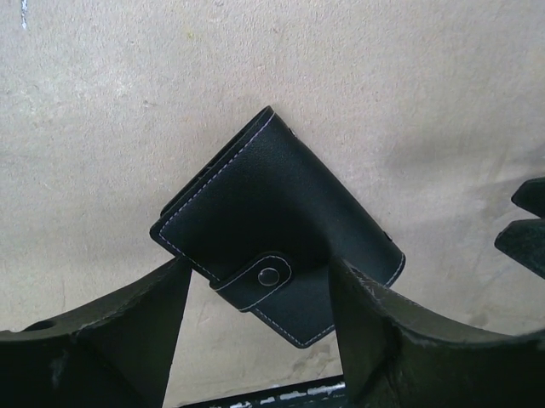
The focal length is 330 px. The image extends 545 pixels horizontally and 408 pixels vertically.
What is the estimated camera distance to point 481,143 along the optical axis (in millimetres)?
168

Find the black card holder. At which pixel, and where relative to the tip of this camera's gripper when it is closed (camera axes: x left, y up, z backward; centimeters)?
(272, 224), offset (-0.6, 1.7, 0.0)

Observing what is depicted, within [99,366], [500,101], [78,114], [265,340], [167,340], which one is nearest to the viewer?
[99,366]

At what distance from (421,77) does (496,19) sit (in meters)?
0.040

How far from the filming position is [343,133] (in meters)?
0.158

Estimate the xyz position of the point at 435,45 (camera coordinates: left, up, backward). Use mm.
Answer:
(-72, 73, -148)

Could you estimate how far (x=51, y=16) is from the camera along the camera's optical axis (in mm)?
127

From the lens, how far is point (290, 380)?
21.5 centimetres

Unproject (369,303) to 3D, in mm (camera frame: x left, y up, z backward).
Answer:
(-25, -26, -89)

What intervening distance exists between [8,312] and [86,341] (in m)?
0.152

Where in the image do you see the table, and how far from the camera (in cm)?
(426, 85), 15.4 cm

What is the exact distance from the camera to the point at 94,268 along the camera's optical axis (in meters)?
0.168

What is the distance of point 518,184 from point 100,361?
20.8 cm

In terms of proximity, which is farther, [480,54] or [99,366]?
[480,54]

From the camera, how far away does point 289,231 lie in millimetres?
150

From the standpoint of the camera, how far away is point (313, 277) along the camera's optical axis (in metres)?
0.160

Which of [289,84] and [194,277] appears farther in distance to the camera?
[194,277]

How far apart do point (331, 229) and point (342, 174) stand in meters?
0.030

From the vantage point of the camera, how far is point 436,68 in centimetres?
15.2
